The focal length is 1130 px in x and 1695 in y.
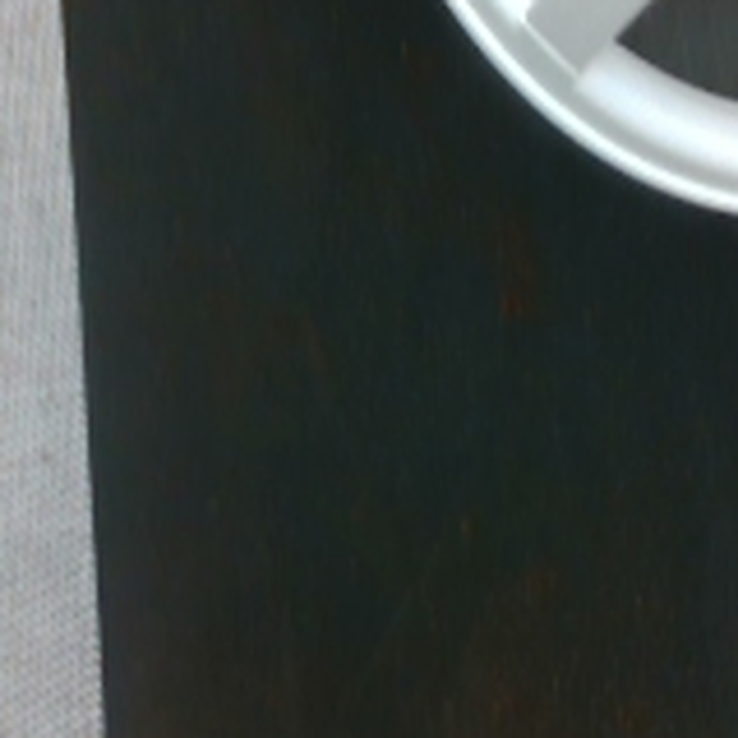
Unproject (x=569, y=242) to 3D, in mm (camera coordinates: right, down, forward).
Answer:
(60, -25, 337)

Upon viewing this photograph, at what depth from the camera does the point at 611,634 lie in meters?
0.34

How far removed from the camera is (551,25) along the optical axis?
301 mm

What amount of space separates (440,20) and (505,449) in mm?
87

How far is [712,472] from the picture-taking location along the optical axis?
1.113 feet

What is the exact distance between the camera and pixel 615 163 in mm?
333

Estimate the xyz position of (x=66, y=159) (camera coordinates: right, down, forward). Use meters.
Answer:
(-0.085, -0.039, 0.324)

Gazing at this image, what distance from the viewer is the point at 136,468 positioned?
32.3 cm

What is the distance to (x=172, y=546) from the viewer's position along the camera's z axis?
32.4 cm

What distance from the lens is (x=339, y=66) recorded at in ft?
1.09

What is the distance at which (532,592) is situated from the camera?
1.093ft

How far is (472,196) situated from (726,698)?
0.13 metres

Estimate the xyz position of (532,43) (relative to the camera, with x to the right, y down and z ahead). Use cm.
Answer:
(4.6, -6.1, 31.7)

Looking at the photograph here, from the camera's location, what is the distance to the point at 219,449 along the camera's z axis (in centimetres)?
32.5

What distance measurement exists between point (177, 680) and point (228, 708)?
0.01 metres

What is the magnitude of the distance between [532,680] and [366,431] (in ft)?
0.23

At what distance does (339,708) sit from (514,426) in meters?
0.07
